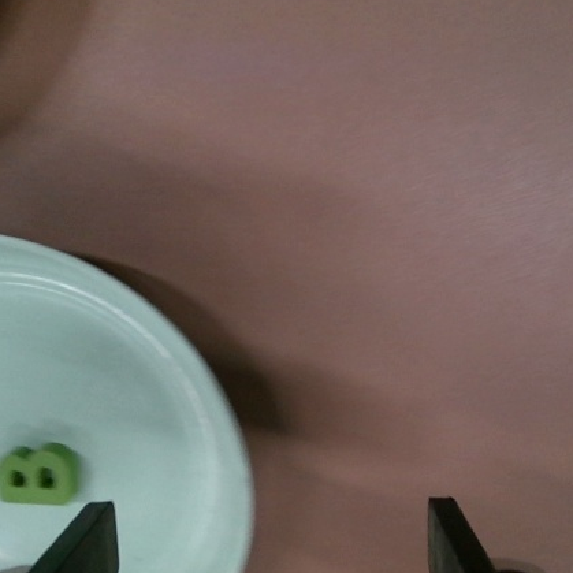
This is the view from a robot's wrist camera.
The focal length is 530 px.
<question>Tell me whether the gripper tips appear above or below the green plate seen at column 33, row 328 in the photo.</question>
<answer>Below.</answer>
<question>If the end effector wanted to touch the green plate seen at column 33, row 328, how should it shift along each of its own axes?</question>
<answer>96mm to the left, 49mm up, 50mm forward.</answer>
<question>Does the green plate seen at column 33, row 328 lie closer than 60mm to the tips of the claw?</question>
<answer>No.</answer>
